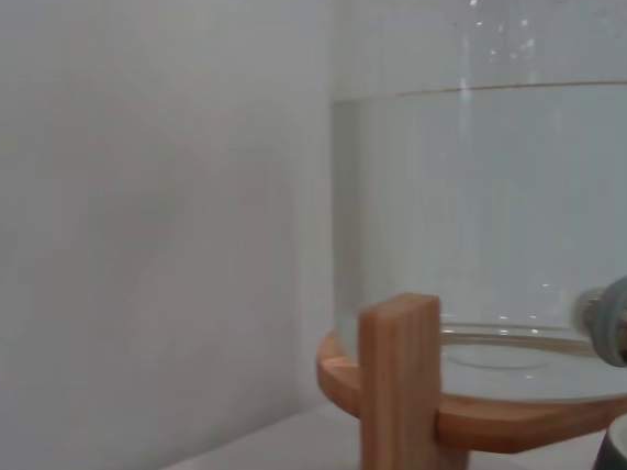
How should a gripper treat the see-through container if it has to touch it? Gently, without knocking it
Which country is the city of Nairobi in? Kenya
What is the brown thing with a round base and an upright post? A wooden stand
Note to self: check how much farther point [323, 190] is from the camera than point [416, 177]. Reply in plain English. Roughly 24.0 centimeters.
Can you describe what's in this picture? A clear container with liquid in it sits on a round wooden stand beside a plain, pale wall.
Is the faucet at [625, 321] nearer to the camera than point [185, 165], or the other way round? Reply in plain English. Pretty sure it's the faucet at [625, 321].
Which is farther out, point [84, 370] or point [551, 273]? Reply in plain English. Point [84, 370] is further.
